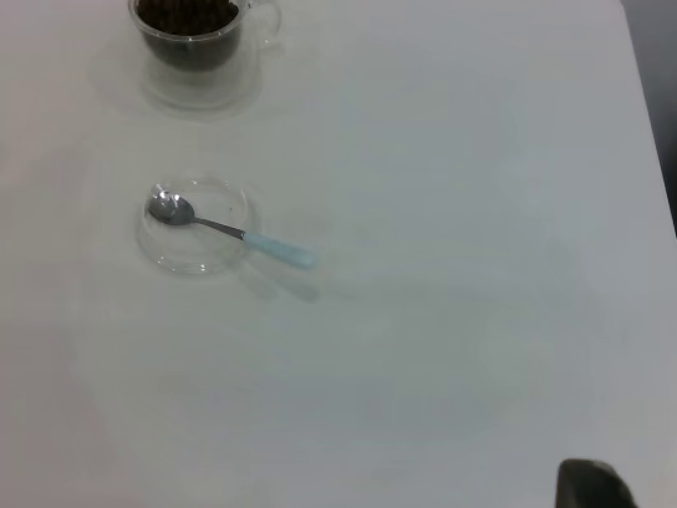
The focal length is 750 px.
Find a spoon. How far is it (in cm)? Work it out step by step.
Position in the image: (168, 206)
Edge pixels: (149, 199), (306, 268)
Span in the image = sqrt((306 - 149)^2 + (268 - 199)^2) = 171 px
Actual span: about 12.7 cm
Depth = focal length * actual span / span in the image = 750 * 12.7 / 171 = 55.7 cm
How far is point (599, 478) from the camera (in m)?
0.114
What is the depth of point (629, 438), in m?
0.499
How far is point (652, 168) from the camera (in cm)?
62.0
